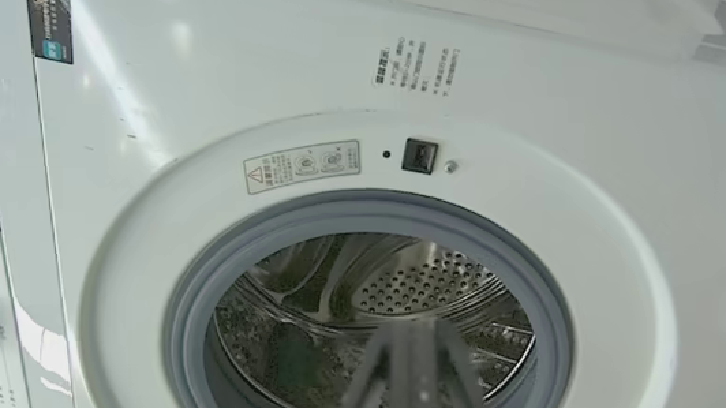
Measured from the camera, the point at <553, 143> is 43.5 cm away.
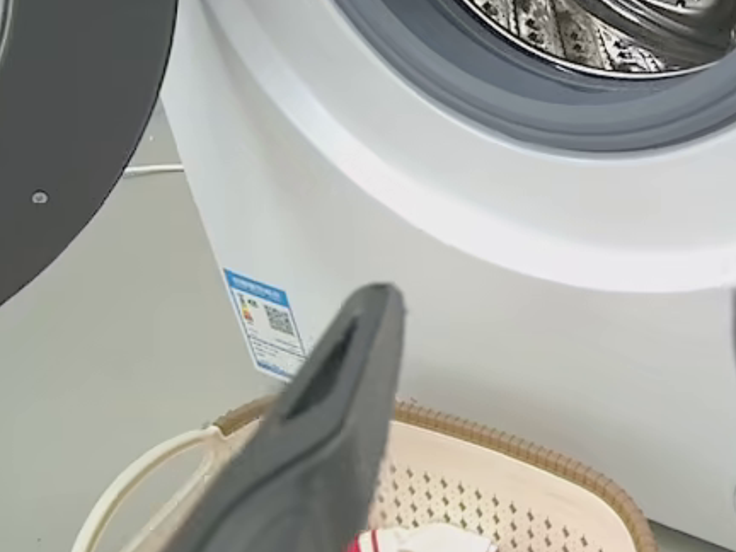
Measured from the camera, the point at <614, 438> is 55.4 cm away.
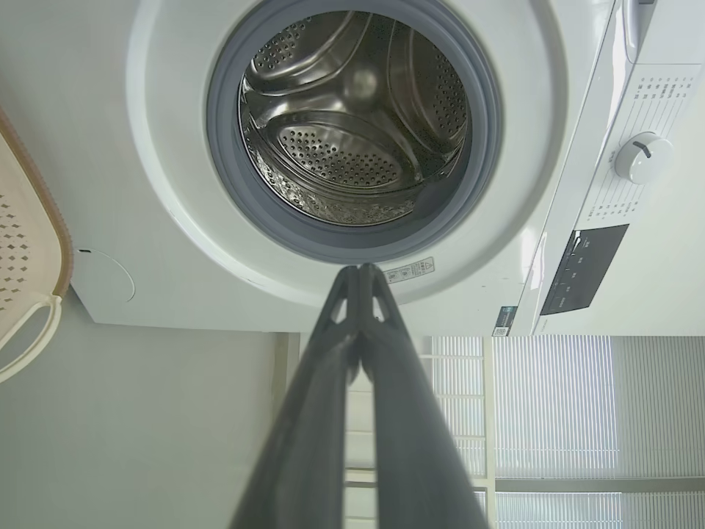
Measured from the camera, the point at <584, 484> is 151.2 cm away.
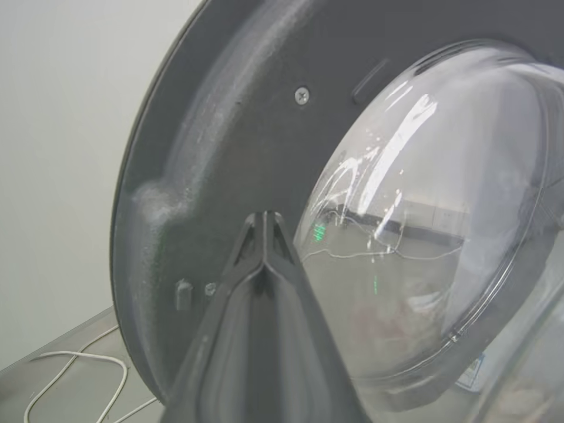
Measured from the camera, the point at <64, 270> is 68.6 cm away.
